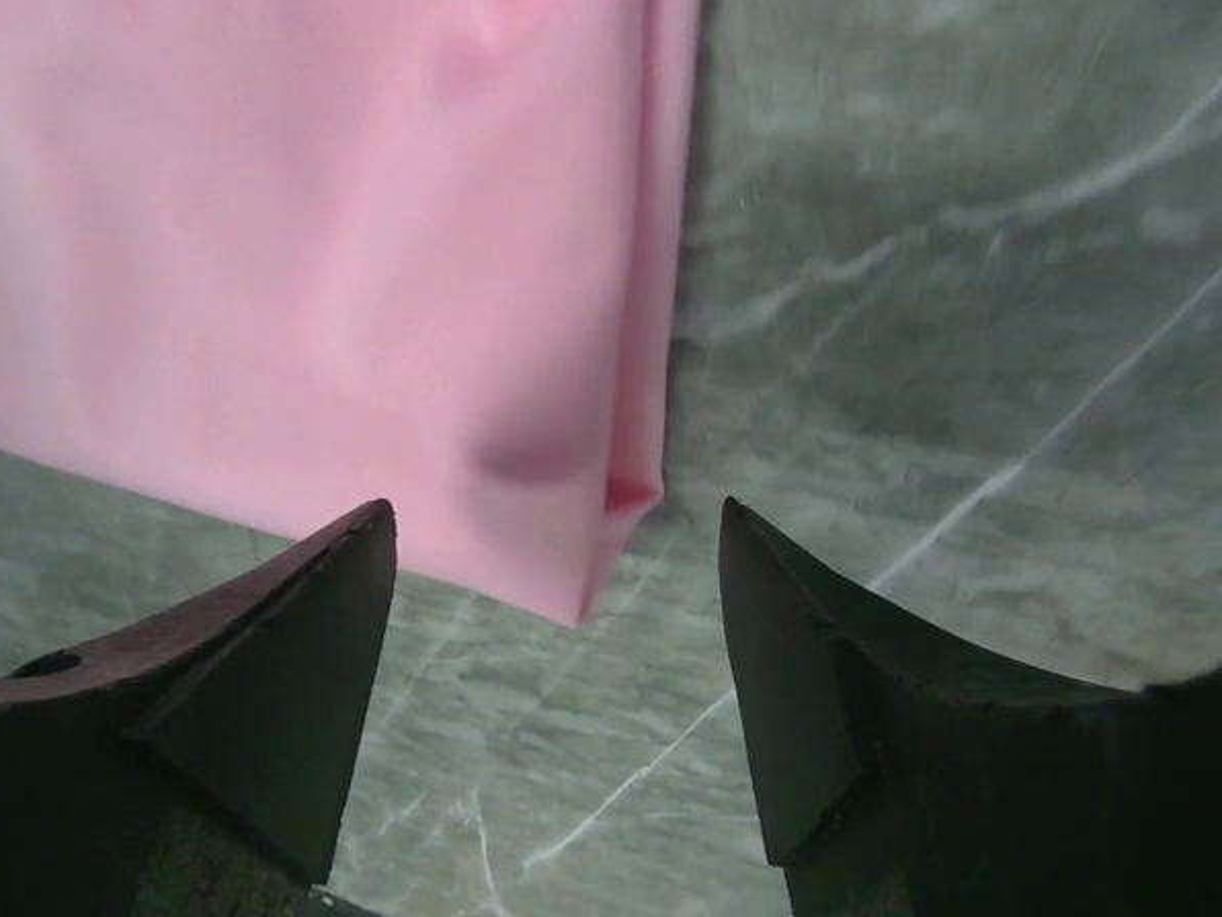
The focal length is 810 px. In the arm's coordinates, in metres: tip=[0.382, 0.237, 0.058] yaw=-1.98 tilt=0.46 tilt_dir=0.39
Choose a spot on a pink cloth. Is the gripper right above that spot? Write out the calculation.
Pink cloth: at (294, 220)
Where the gripper would land: (590, 461)
Offset right in the picture ≈ -0.067 m
Offset up in the picture ≈ 0.042 m
Picture right, in the arm's axes = (cos(yaw), sin(yaw)) = (cos(-1.98), sin(-1.98)) = (-0.398, -0.917)
Picture up, in the arm's axes = (-sin(yaw), cos(yaw)) = (0.917, -0.398)
Move = offset right × picture right + offset up × picture up = -0.067 × (-0.398, -0.917) + 0.042 × (0.917, -0.398) = (0.065, 0.045) m
New position = tip + move = (0.382, 0.237) + (0.065, 0.045) = (0.447, 0.282) m
Length of the move = √(0.065² + 0.045²) = 0.079 m
Lined up (within 0.02 m)? 0.079 ≥ 0.02, so no
